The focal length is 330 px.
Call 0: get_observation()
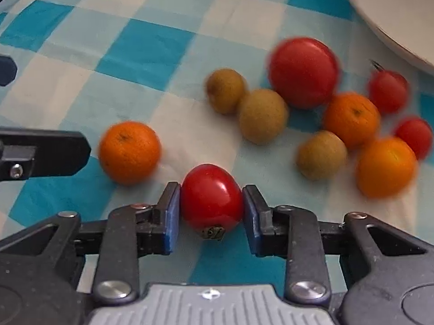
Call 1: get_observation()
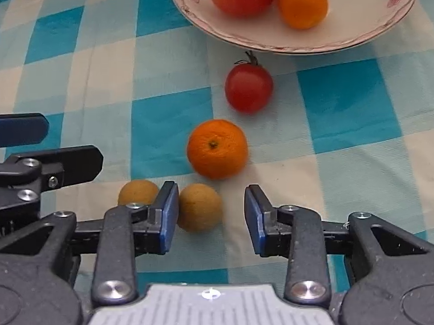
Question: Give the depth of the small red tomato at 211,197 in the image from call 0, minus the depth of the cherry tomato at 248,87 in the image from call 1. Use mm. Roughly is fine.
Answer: -56 mm

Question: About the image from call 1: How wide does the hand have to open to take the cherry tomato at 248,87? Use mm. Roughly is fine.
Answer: 29 mm

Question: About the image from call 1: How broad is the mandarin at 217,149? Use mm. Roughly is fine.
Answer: 32 mm

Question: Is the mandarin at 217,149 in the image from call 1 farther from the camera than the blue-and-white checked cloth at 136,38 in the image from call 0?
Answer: no

